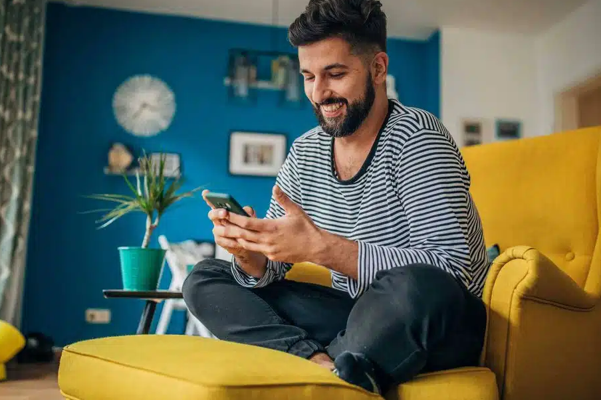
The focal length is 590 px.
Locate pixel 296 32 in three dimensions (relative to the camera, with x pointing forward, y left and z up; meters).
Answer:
(1.56, 0.01, 0.44)

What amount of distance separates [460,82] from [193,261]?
271 cm

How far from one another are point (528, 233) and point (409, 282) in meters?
0.88

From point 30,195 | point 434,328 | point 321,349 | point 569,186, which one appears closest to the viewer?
point 434,328

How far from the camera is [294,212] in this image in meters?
1.20

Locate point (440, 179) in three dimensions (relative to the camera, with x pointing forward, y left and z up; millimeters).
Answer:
(1284, -305, 46)

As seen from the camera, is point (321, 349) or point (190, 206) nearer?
point (321, 349)

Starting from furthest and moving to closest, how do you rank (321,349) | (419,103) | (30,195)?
1. (419,103)
2. (30,195)
3. (321,349)

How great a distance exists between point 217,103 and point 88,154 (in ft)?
3.66

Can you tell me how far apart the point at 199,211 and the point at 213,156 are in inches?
18.5

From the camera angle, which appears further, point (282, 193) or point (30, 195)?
point (30, 195)

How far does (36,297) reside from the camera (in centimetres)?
455

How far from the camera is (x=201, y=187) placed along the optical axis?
476 centimetres

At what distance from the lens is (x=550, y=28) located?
5010mm

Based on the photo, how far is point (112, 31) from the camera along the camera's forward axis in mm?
4851

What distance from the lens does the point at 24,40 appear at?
4.02m

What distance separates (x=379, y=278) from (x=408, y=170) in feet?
0.97

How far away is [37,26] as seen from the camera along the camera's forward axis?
4194 mm

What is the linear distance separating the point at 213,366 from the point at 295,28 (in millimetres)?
937

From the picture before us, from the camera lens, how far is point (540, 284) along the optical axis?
3.86 ft

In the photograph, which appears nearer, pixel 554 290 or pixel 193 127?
pixel 554 290

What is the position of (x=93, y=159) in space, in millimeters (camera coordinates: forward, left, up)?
(4731, 1654, 327)

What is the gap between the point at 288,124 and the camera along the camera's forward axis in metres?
5.02
